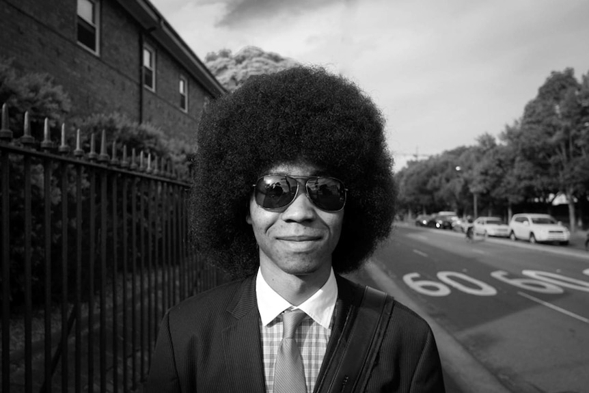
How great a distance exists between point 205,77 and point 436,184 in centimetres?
5361

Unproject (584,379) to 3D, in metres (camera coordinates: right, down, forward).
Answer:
(2.97, 1.88, 4.59)

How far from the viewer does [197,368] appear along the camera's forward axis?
1455 millimetres

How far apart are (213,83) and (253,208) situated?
709 inches

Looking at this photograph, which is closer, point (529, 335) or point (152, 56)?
point (529, 335)

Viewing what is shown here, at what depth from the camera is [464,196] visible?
163 ft

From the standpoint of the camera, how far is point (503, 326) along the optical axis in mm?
6727

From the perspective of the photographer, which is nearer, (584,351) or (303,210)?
(303,210)

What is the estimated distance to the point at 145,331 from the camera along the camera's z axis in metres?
4.11

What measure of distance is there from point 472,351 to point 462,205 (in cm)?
5166

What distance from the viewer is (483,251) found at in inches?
714

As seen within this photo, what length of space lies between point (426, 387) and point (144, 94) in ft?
40.6

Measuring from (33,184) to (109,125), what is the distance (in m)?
3.64

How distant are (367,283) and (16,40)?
26.3ft

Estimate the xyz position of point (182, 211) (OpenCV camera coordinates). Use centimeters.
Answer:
(-120, 16, 481)

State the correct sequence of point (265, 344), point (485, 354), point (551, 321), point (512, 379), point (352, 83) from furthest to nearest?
point (551, 321)
point (485, 354)
point (512, 379)
point (352, 83)
point (265, 344)

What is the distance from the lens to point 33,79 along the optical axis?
5480 mm

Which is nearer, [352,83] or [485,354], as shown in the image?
[352,83]

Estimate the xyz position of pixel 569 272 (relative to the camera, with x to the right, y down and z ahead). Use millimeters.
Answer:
(7382, 2036, 12031)

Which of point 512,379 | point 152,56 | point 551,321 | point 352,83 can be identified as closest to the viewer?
point 352,83

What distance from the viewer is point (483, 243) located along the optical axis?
23.0m

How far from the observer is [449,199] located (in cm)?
5803

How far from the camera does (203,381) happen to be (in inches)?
56.5
